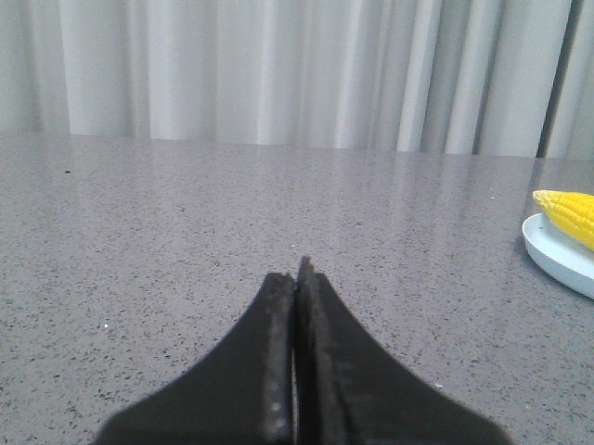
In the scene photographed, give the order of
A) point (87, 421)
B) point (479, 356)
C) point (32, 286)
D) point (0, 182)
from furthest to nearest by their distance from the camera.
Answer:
point (0, 182)
point (32, 286)
point (479, 356)
point (87, 421)

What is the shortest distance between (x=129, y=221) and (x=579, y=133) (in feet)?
2.48

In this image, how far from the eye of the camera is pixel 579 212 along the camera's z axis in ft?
1.31

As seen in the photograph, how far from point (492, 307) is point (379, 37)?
1.734 feet

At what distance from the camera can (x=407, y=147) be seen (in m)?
0.78

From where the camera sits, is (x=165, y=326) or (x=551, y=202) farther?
(x=551, y=202)

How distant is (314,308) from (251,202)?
396mm

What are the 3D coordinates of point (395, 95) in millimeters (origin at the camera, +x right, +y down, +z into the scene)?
(163, -178, 760)

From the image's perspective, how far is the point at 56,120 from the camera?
29.87 inches

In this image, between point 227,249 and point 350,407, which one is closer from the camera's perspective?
point 350,407

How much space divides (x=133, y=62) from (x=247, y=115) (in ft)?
0.65

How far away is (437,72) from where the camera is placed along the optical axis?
754mm

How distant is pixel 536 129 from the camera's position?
77.6cm

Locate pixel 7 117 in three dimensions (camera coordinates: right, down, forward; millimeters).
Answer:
(-467, -136, 739)

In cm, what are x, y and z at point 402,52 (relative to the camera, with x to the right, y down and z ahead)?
(16.8, -24.1, 73.5)

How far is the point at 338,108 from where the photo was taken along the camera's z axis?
75.2 cm

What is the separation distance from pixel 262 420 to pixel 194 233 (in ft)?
1.17

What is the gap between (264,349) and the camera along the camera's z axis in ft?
0.26

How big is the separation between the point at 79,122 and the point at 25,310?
0.53 metres

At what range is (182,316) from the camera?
28.6cm

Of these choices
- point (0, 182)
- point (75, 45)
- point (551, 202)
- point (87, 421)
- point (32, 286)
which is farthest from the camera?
point (75, 45)

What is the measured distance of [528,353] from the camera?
27.1cm

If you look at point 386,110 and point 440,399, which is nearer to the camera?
point 440,399
